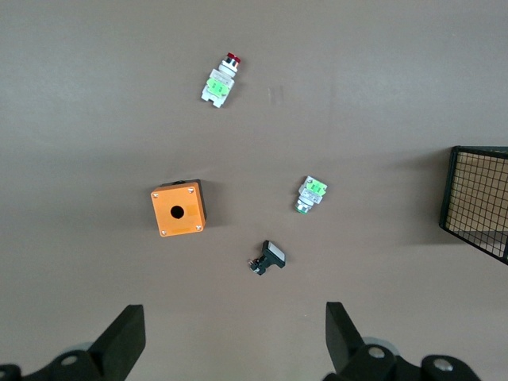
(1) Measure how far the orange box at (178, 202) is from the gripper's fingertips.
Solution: The orange box at (178, 202) is 13.8 inches away.
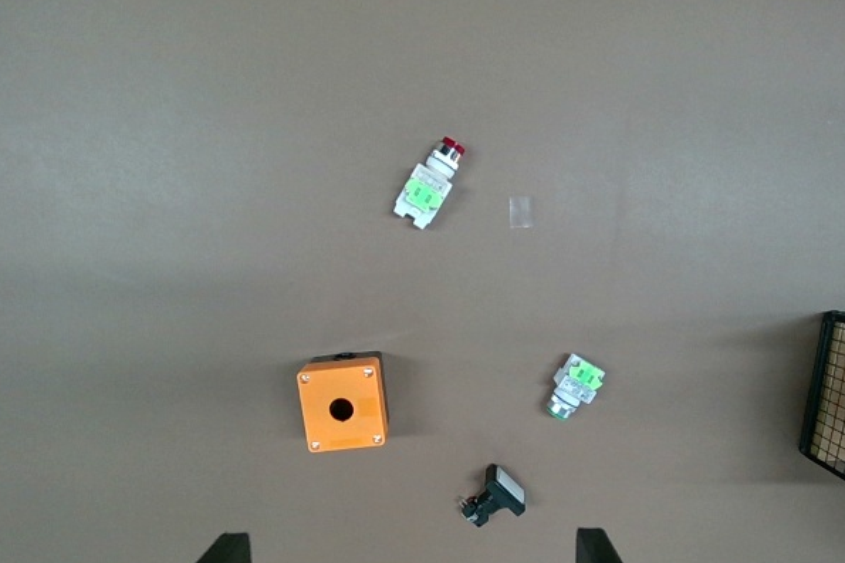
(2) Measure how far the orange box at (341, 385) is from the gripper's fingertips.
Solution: The orange box at (341, 385) is 13.5 inches away.
